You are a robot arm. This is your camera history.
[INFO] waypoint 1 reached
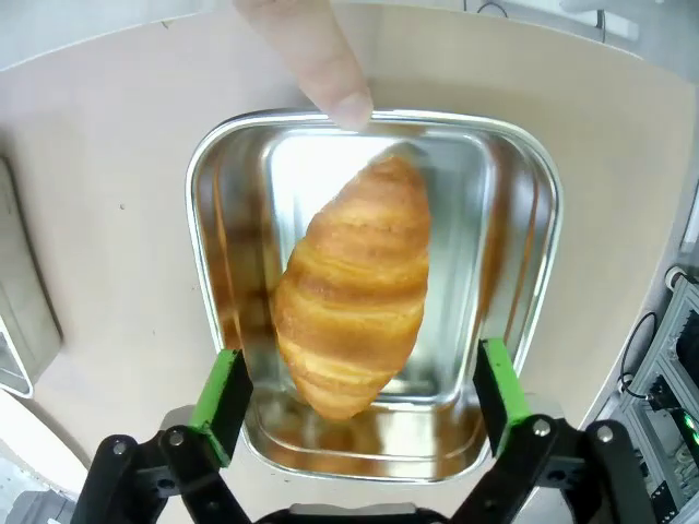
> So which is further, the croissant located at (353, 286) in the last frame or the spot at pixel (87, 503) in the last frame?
The croissant located at (353, 286) in the last frame.
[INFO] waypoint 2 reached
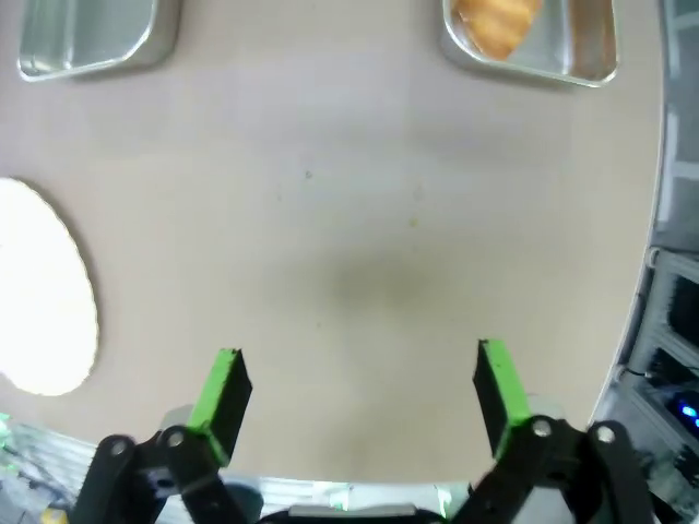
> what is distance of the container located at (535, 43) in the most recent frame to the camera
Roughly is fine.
9 inches.
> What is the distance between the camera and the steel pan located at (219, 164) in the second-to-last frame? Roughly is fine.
6 inches.
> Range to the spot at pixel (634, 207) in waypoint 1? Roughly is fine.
6 inches.
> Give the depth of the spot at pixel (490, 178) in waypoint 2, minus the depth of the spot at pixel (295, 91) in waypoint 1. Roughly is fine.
4 inches.
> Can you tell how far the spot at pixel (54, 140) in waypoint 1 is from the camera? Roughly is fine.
7 inches.
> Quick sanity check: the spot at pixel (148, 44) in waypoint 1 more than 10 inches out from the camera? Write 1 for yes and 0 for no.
0
